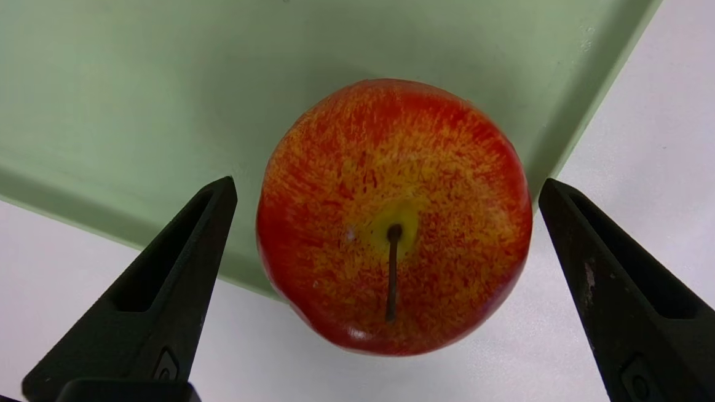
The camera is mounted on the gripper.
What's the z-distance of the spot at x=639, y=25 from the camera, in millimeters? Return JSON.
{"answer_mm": 131}
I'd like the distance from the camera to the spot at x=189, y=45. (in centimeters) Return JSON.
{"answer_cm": 14.9}
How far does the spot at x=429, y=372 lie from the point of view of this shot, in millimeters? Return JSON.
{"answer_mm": 195}
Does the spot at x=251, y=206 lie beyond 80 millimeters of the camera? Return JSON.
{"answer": true}
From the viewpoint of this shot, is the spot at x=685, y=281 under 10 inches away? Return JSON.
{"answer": true}
